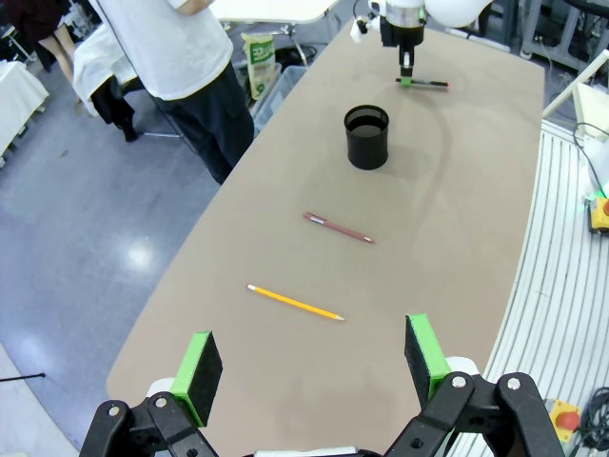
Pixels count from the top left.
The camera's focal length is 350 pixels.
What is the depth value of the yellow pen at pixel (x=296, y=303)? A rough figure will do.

581 mm

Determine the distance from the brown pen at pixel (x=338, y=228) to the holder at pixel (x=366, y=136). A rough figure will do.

174 mm

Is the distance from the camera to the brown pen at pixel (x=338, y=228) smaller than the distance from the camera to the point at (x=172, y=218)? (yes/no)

yes

